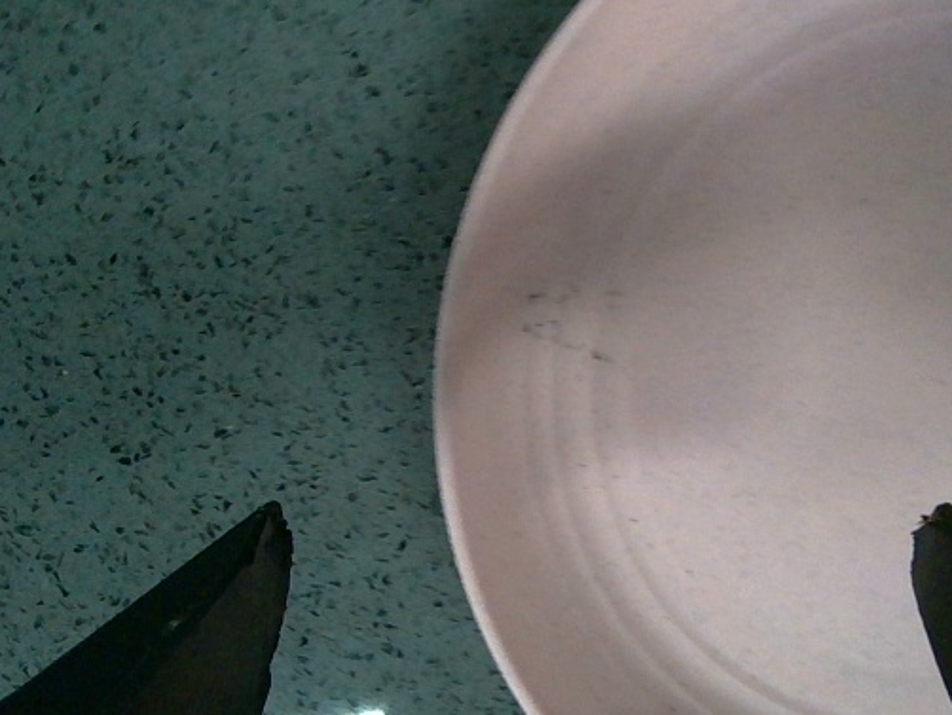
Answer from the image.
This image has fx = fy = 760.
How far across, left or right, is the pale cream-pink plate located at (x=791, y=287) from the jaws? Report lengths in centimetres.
Right 4.7 cm.
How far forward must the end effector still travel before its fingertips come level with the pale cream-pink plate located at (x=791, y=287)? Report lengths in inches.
Approximately 2.9 in.
